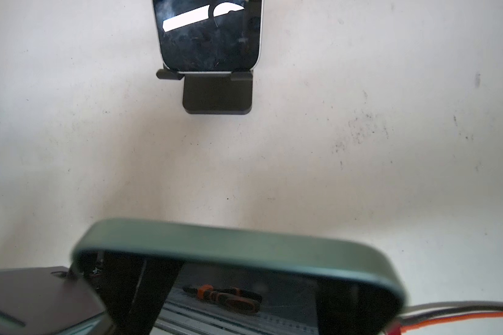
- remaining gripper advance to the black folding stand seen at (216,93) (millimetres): 166
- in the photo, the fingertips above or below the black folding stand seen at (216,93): below
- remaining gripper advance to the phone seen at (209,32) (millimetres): 108
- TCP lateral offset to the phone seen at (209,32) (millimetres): left: 11
